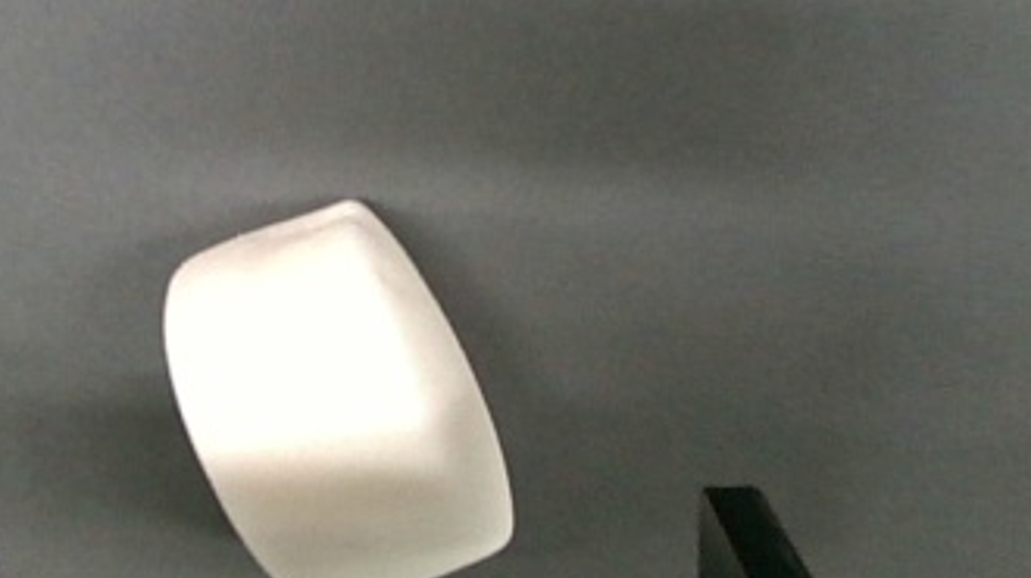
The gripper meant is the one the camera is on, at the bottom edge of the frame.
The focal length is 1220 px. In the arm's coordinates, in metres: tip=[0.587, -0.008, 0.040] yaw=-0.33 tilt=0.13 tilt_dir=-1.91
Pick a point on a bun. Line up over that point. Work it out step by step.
Bun: pixel (332, 410)
Where the gripper would land: (356, 536)
Error right in the image ≈ -0.002 m
Error up in the image ≈ 0.019 m
Image right, in the arm's axes = (cos(yaw), sin(yaw)) = (cos(-0.33), sin(-0.33)) = (0.946, -0.324)
Image up, in the arm's axes = (-sin(yaw), cos(yaw)) = (0.324, 0.946)
Move = error right × image right + error up × image up = -0.002 × (0.946, -0.324) + 0.019 × (0.324, 0.946) = (0.004, 0.019) m
New position = tip + move = (0.587, -0.008) + (0.004, 0.019) = (0.591, 0.011) m
Length of the move = √(0.004² + 0.019²) = 0.019 m
Lined up already (within 0.02 m)? 0.019 < 0.02, so yes
